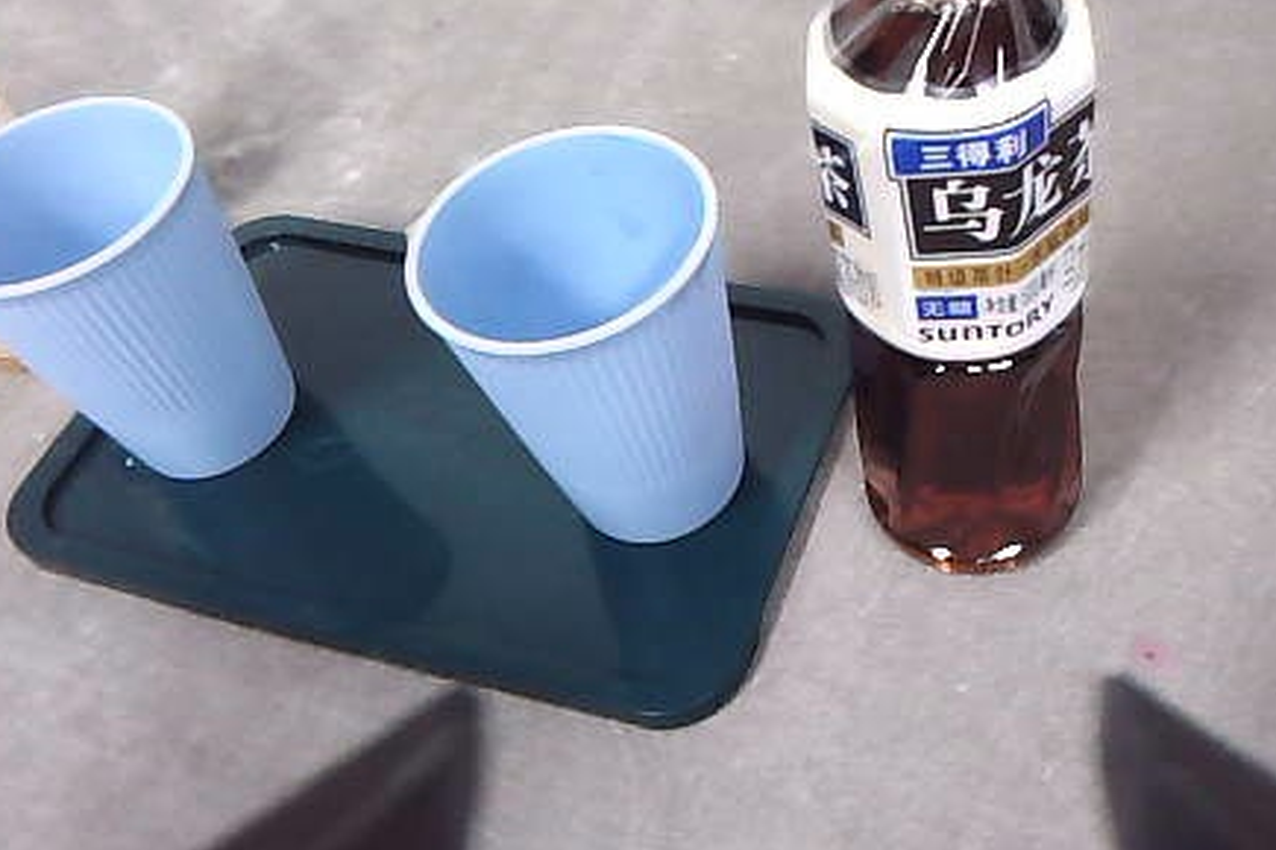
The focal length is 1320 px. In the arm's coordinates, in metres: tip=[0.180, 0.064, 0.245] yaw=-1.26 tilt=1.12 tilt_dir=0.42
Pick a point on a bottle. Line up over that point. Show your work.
Bottle: pixel (951, 65)
Going straight down, the gripper lands: below the image
Gap right in the image ≈ 0.024 m
Gap up in the image ≈ 0.158 m
Image right, in the arm's axes = (cos(yaw), sin(yaw)) = (cos(-1.26), sin(-1.26)) = (0.306, -0.952)
Image up, in the arm's axes = (-sin(yaw), cos(yaw)) = (0.952, 0.306)
Move = gap right * image right + gap up * image up = 0.024 * (0.306, -0.952) + 0.158 * (0.952, 0.306) = (0.158, 0.026) m
New position = tip + move = (0.180, 0.064) + (0.158, 0.026) = (0.338, 0.090) m
Length of the move = sqrt(0.158^2 + 0.026^2) = 0.160 m
Lined up before moving (within 0.02 m)? 0.160 >= 0.02, so no
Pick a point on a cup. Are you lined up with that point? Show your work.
Cup: pixel (567, 276)
Going straight down, the gripper lands: below the image
Gap right in the image ≈ -0.094 m
Gap up in the image ≈ 0.228 m
Image right, in the arm's axes = (cos(yaw), sin(yaw)) = (cos(-1.26), sin(-1.26)) = (0.306, -0.952)
Image up, in the arm's axes = (-sin(yaw), cos(yaw)) = (0.952, 0.306)
Move = gap right * image right + gap up * image up = -0.094 * (0.306, -0.952) + 0.228 * (0.952, 0.306) = (0.188, 0.159) m
New position = tip + move = (0.180, 0.064) + (0.188, 0.159) = (0.368, 0.223) m
Length of the move = sqrt(0.188^2 + 0.159^2) = 0.246 m
Lined up (within 0.02 m)? 0.246 >= 0.02, so no
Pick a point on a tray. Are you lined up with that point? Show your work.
Tray: pixel (397, 534)
Going straight down, the gripper lands: below the image
Gap right in the image ≈ -0.167 m
Gap up in the image ≈ 0.190 m
Image right, in the arm's axes = (cos(yaw), sin(yaw)) = (cos(-1.26), sin(-1.26)) = (0.306, -0.952)
Image up, in the arm's axes = (-sin(yaw), cos(yaw)) = (0.952, 0.306)
Move = gap right * image right + gap up * image up = -0.167 * (0.306, -0.952) + 0.190 * (0.952, 0.306) = (0.130, 0.217) m
New position = tip + move = (0.180, 0.064) + (0.130, 0.217) = (0.310, 0.281) m
Length of the move = sqrt(0.130^2 + 0.217^2) = 0.253 m
Lined up (within 0.02 m)? 0.253 >= 0.02, so no
